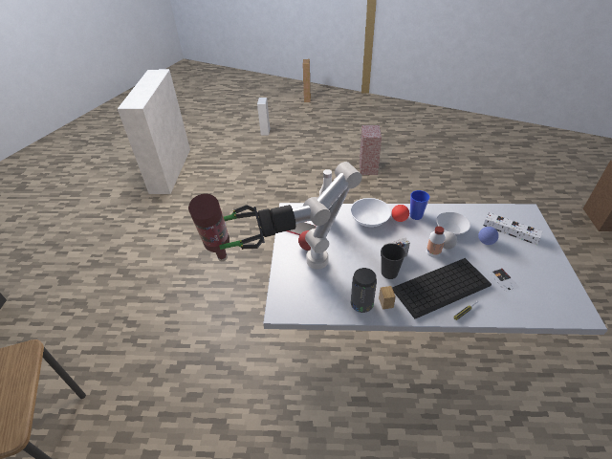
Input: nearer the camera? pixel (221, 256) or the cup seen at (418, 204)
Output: The nearer one is pixel (221, 256).
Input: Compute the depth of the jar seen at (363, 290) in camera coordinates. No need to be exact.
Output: Around 1.2 m.
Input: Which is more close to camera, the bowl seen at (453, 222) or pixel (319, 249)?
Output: I'd say pixel (319, 249).
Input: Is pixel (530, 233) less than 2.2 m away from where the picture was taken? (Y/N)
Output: Y
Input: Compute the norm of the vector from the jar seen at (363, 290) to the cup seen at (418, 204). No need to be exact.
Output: Around 0.5 m, point to point.
